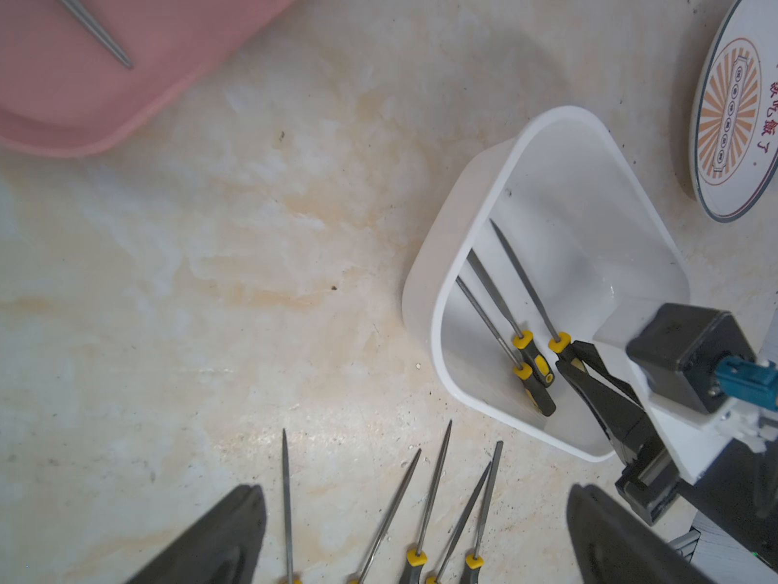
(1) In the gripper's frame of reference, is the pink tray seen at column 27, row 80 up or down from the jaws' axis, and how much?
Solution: Shift 10 cm up.
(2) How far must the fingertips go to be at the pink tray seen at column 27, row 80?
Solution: Roughly 20 cm.
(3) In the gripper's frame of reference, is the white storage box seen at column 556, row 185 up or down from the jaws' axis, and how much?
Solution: Go 5 cm up.
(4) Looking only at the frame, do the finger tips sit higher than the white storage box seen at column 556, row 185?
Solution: No.
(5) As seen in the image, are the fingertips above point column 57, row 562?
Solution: Yes.
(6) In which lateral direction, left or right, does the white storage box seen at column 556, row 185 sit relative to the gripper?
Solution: right
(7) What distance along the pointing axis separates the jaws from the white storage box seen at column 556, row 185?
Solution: 18 cm ahead.
